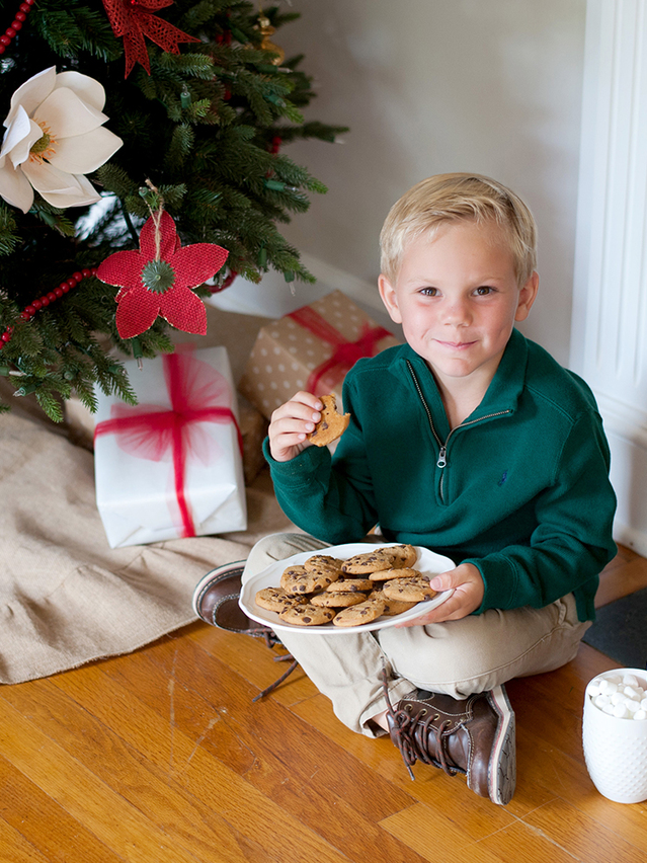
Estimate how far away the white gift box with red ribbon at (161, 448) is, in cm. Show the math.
Edges: (173, 352), (172, 538)
Actual size ≈ 30.0 cm
Size in the image = √((173 − 172)² + (538 − 352)²) = 186 px
Focal length ≈ 1080 px
Depth = focal length × actual size ÷ size in the image = 1080 × 30.0 ÷ 186 = 174.2 cm
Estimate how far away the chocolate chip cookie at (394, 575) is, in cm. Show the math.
Edges: (368, 577), (418, 570)
Actual size ≈ 5.8 cm
Size in the image = √((418 − 368)² + (577 − 570)²) = 50 px
Depth = focal length × actual size ÷ size in the image = 1080 × 5.8 ÷ 50 = 125.3 cm
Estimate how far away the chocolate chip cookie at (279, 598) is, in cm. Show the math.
Edges: (257, 591), (298, 604)
Actual size ≈ 5.0 cm
Size in the image = √((298 − 257)² + (604 − 591)²) = 43 px
Depth = focal length × actual size ÷ size in the image = 1080 × 5.0 ÷ 43 = 125.6 cm
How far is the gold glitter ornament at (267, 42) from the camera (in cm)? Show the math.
Edges: (259, 16), (279, 65)
Actual size ≈ 8.5 cm
Size in the image = √((279 − 259)² + (65 − 16)²) = 53 px
Depth = focal length × actual size ÷ size in the image = 1080 × 8.5 ÷ 53 = 173.2 cm
